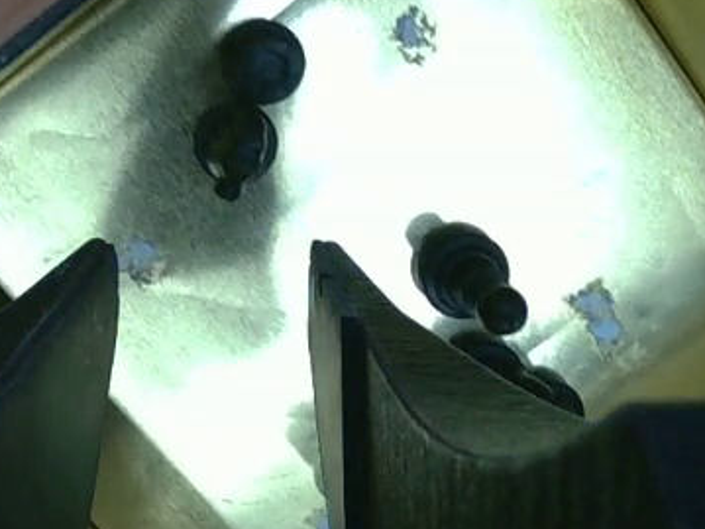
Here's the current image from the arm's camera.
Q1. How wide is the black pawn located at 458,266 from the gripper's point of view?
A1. 18 millimetres

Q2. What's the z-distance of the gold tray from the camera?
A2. 185 millimetres

